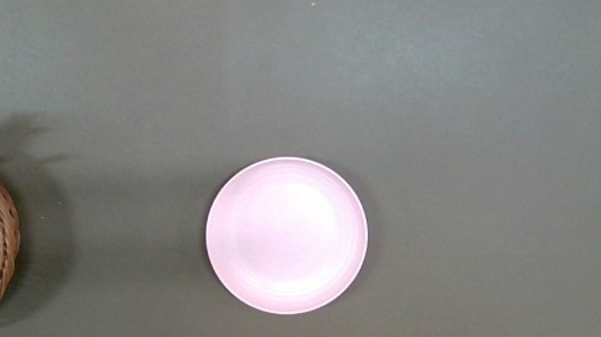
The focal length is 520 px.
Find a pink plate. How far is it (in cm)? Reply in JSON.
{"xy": [285, 237], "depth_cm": 64.5}
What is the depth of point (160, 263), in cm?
65.2
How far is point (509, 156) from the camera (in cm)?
65.0
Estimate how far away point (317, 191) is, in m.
0.638
